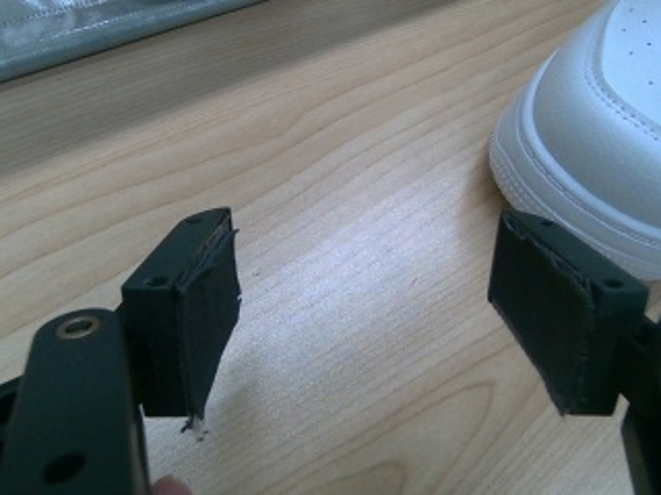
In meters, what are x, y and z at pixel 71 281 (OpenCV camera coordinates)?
(-0.083, 0.011, 0.143)

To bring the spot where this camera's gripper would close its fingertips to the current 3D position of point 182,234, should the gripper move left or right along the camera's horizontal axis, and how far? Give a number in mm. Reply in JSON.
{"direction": "left", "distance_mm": 36}

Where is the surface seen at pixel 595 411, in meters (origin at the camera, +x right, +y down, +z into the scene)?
(0.047, 0.029, 0.078)

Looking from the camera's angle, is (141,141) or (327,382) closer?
(327,382)

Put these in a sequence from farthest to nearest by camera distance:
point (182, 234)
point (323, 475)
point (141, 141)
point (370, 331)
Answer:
point (141, 141), point (370, 331), point (323, 475), point (182, 234)

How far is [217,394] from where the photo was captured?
0.437 ft

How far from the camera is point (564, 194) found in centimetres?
14.5

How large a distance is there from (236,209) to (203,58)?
80mm

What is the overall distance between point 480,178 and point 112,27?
17.0cm

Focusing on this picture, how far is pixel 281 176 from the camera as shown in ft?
0.570

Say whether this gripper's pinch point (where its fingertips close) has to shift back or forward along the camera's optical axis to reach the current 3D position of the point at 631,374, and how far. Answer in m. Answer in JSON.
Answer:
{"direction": "back", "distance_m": 0.035}

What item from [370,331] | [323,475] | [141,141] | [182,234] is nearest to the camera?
[182,234]

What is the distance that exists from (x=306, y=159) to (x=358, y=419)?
9.9 centimetres

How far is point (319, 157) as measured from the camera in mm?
180

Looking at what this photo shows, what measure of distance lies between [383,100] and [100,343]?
167mm

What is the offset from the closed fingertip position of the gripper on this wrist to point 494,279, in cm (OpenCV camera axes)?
(3.4, 1.2, 0.1)

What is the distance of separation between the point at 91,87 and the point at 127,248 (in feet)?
0.253

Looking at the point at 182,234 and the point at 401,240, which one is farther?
the point at 401,240

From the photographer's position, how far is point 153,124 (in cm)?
17.7

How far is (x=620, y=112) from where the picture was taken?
13.3 centimetres

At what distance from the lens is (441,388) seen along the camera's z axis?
142 millimetres

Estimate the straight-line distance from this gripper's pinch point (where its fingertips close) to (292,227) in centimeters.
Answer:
5.9

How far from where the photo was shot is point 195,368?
7.9cm

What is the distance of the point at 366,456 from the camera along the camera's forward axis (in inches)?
5.12

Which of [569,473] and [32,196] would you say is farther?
[32,196]

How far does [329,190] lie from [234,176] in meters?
0.036

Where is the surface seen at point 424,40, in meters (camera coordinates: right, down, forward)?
(0.048, -0.105, 0.226)
